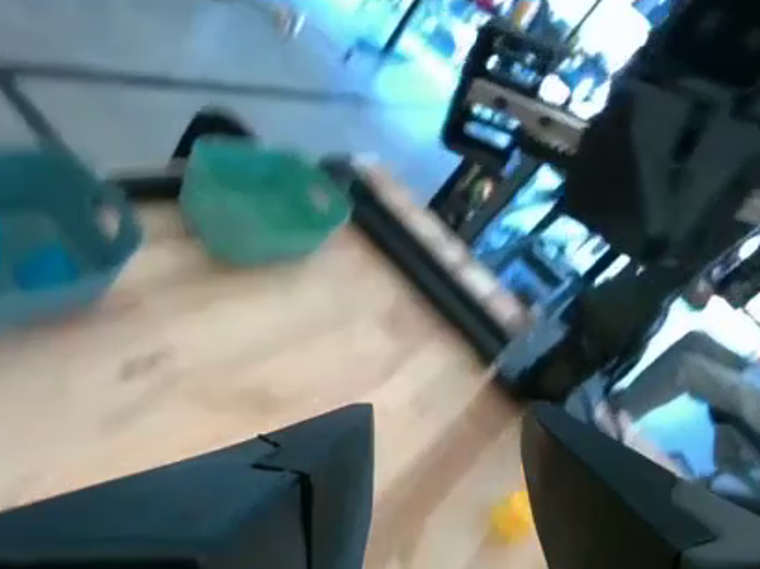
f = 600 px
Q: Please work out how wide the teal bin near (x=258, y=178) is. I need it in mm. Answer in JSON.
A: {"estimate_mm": 157}
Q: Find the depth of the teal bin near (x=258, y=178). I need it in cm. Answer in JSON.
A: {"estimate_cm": 60.7}
